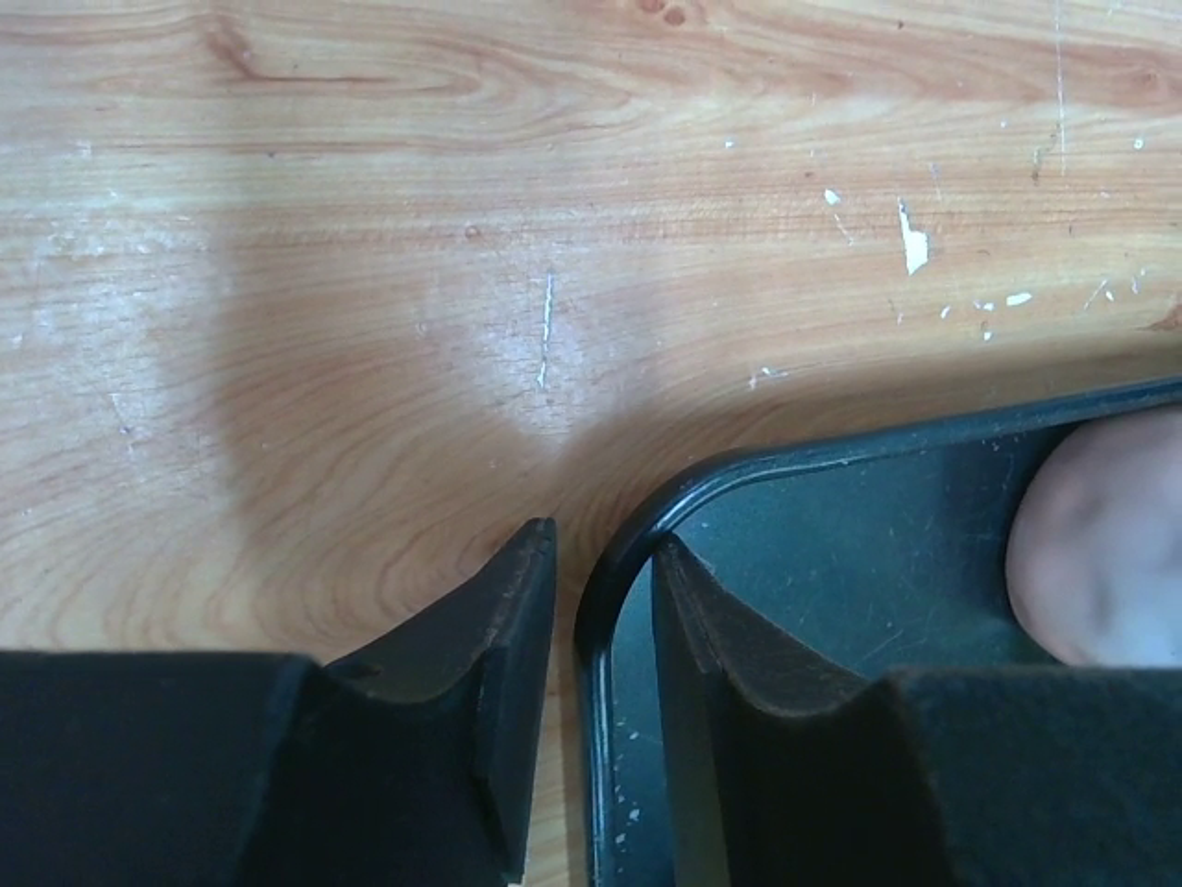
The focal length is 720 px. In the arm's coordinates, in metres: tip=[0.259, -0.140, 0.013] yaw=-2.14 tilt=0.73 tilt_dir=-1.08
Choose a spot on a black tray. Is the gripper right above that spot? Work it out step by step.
Black tray: pixel (863, 540)
Going straight down, the gripper lands at: (598, 539)
Error right in the image ≈ 0.078 m
Error up in the image ≈ -0.014 m
Image right, in the arm's axes = (cos(yaw), sin(yaw)) = (cos(-2.14), sin(-2.14)) = (-0.539, -0.842)
Image up, in the arm's axes = (-sin(yaw), cos(yaw)) = (0.842, -0.539)
Move = error right · image right + error up · image up = 0.078 · (-0.539, -0.842) + (-0.014) · (0.842, -0.539) = (-0.054, -0.058) m
Target = tip + move = (0.259, -0.140) + (-0.054, -0.058) = (0.205, -0.198) m
Length of the move = √((-0.054)² + (-0.058)²) = 0.079 m
Lined up (within 0.02 m)? 0.079 ≥ 0.02, so no
